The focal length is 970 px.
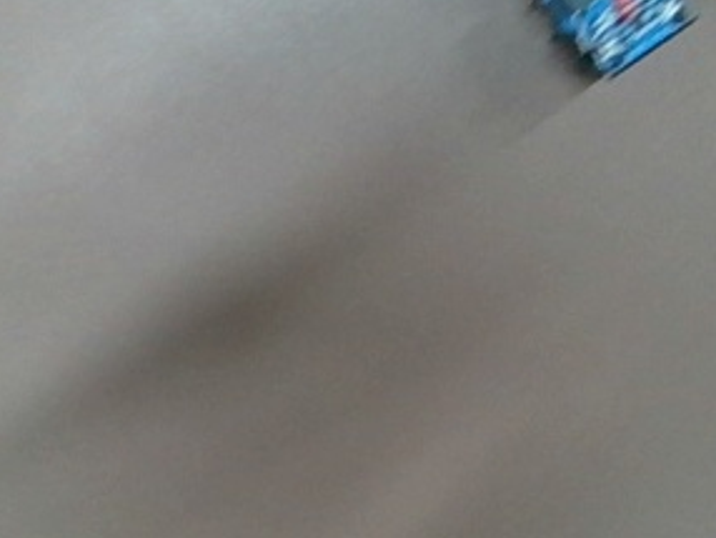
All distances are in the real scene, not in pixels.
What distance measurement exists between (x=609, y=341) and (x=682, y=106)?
8.8 cm

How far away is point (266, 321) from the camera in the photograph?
35.3 centimetres

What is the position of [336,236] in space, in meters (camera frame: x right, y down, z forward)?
(-0.008, -0.011, 0.349)

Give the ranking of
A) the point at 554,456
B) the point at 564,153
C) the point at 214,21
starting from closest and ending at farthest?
the point at 214,21 → the point at 564,153 → the point at 554,456

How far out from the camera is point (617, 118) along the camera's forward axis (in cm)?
35.2

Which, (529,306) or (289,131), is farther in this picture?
(529,306)

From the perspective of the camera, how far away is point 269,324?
1.160 ft

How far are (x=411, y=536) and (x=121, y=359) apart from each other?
5.20 inches

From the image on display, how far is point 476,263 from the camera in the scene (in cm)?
35.7

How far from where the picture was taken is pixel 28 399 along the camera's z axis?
35.0cm

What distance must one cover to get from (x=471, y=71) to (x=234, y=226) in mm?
98

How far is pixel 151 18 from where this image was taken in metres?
0.327

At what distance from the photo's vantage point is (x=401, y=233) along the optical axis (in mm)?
352

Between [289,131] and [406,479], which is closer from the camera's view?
[289,131]

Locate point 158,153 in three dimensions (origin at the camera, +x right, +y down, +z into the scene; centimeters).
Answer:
(-7.0, -4.0, 33.7)

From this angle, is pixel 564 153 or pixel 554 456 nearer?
pixel 564 153

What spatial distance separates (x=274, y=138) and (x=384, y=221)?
49 millimetres

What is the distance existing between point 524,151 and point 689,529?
16.5cm

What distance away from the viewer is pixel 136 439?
357mm

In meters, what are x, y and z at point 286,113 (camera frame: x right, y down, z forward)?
(-0.025, -0.054, 0.339)

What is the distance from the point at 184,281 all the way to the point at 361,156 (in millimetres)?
77

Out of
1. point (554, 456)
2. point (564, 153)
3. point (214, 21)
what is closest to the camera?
point (214, 21)

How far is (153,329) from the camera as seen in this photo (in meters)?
0.349
